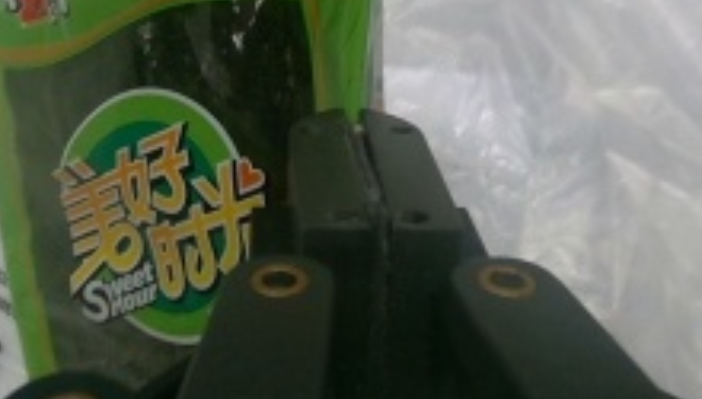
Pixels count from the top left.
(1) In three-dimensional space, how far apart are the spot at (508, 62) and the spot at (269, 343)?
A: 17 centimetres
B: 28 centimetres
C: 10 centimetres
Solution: A
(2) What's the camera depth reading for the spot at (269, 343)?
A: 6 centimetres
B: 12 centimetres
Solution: A
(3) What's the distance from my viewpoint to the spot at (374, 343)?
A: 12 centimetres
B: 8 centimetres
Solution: B
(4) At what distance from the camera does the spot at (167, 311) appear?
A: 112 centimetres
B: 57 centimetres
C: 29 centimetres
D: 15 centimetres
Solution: D
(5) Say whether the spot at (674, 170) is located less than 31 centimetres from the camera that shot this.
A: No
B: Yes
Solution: B
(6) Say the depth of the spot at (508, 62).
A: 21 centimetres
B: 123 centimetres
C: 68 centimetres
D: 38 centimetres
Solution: A
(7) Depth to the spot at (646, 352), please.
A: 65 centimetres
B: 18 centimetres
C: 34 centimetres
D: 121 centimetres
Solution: B
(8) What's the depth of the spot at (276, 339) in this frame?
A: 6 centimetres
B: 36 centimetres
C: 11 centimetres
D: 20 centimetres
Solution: A
